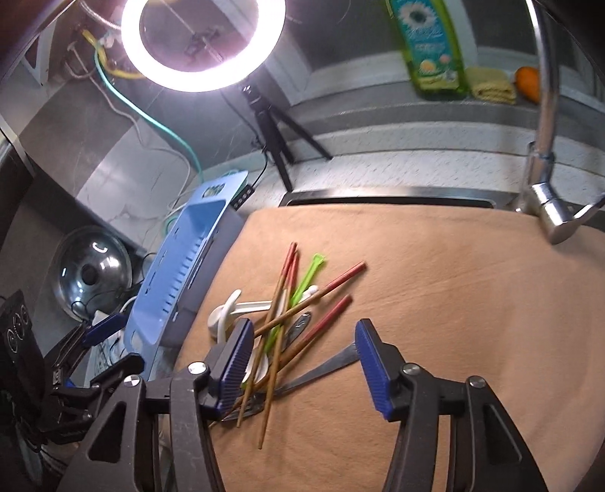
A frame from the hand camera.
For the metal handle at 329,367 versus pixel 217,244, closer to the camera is the metal handle at 329,367.
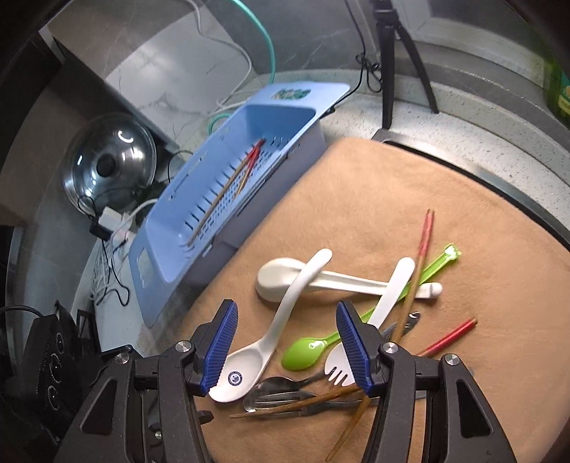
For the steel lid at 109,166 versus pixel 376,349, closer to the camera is pixel 376,349.
